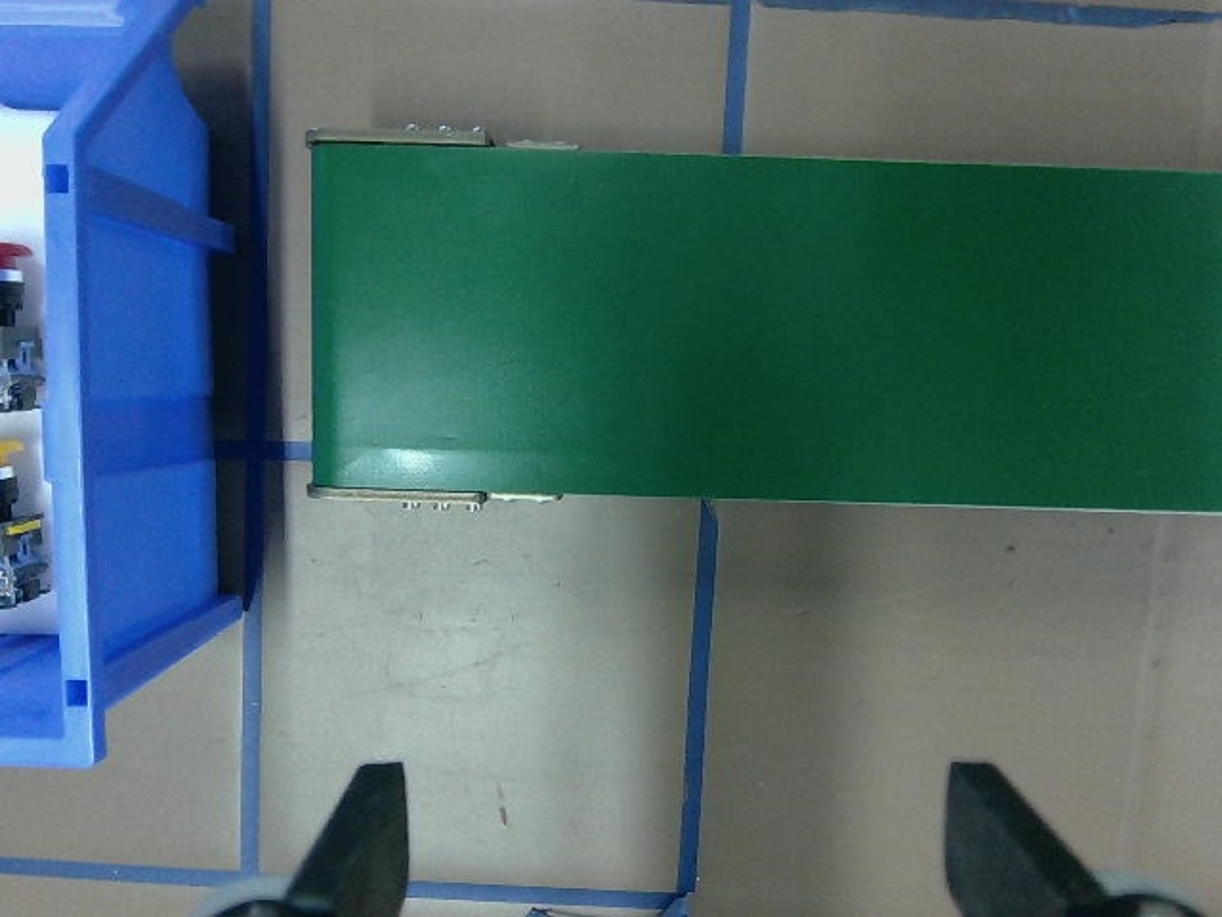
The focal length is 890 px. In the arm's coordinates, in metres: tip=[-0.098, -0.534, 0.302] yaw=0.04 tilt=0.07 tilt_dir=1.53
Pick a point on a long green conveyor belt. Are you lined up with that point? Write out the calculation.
Long green conveyor belt: pixel (545, 319)
Going straight down, the gripper lands at: (641, 545)
Gap right in the image ≈ -0.042 m
Gap up in the image ≈ 0.111 m
Image right, in the arm's axes = (cos(yaw), sin(yaw)) = (cos(0.04), sin(0.04)) = (0.999, 0.040)
Image up, in the arm's axes = (-sin(yaw), cos(yaw)) = (-0.040, 0.999)
Move = gap right · image right + gap up · image up = -0.042 · (0.999, 0.040) + 0.111 · (-0.040, 0.999) = (-0.046, 0.109) m
Target = tip + move = (-0.098, -0.534) + (-0.046, 0.109) = (-0.144, -0.425) m
Distance to move = √((-0.046)² + 0.109²) = 0.118 m
Lined up (within 0.02 m)? 0.118 ≥ 0.02, so no
